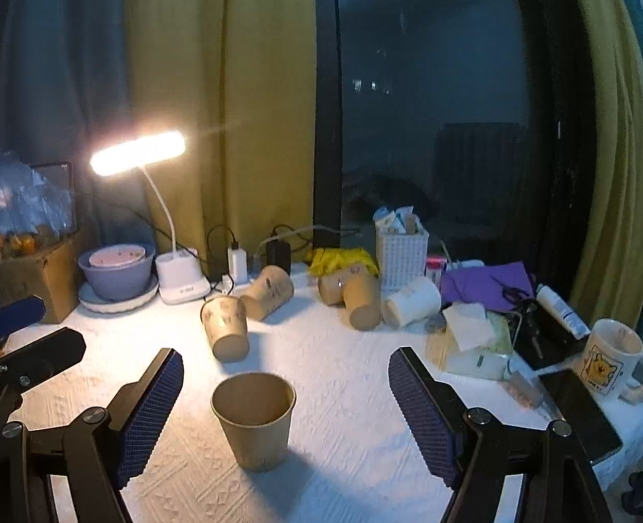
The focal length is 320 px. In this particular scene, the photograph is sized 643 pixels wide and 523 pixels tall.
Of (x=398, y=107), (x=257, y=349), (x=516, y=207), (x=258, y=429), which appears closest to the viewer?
(x=258, y=429)

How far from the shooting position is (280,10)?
456 millimetres

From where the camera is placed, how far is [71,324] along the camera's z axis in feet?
1.441

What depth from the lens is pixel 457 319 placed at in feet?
1.382

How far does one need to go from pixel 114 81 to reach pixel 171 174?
0.230 meters

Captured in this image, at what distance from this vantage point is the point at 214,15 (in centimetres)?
45.7

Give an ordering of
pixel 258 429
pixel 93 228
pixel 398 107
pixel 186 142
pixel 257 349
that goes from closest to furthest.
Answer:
pixel 258 429 < pixel 257 349 < pixel 186 142 < pixel 93 228 < pixel 398 107

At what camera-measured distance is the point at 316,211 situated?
0.700 metres

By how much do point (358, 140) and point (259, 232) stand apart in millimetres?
317

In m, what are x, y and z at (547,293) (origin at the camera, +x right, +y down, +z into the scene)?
(0.397, 0.053, 0.450)

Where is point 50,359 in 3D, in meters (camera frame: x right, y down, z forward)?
(-0.117, 0.043, 0.096)

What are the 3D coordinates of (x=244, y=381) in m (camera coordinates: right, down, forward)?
(-0.071, 0.113, 0.278)

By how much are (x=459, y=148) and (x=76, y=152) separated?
3.322 feet

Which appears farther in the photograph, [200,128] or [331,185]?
[331,185]

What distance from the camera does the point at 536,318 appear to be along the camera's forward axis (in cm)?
45.0

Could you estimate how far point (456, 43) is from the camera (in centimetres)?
74.3

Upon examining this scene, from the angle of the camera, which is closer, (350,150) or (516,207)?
(350,150)

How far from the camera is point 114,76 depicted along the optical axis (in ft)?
1.402

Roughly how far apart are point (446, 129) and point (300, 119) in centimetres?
47.3

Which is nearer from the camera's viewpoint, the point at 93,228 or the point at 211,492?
the point at 211,492

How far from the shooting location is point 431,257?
661 millimetres

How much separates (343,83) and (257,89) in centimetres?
22.4

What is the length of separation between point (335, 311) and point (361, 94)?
0.498 m
